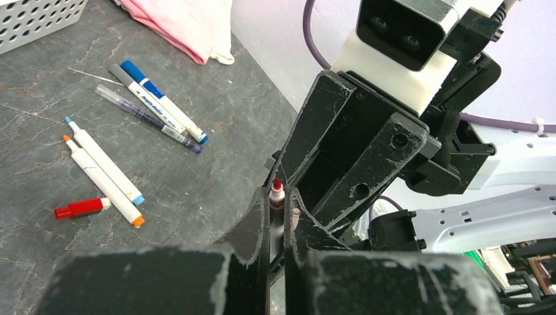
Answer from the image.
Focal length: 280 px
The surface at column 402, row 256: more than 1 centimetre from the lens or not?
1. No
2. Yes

2

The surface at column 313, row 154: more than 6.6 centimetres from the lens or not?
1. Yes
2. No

1

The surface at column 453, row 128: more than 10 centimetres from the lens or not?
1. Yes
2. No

1

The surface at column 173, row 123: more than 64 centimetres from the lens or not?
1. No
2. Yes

1

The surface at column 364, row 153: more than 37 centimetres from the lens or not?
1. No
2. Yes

1

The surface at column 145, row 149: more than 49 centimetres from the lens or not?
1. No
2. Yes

1

